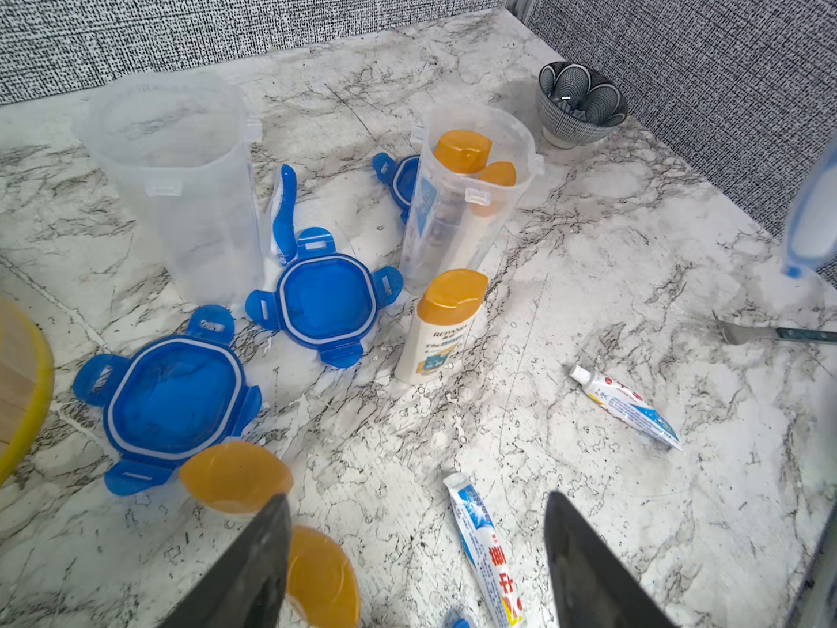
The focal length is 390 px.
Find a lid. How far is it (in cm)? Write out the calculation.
Location: (453, 298)
Edges: (436, 325), (470, 270)
Size in pixels = sqrt((470 - 436)^2 + (325 - 270)^2) = 65 px
True size ≈ 3.5 cm
Distance from the camera = focal length * true size / size in pixels = 390 * 3.5 / 65 = 21.0 cm
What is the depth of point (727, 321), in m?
0.405
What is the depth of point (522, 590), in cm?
25.3
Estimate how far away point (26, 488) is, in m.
0.226
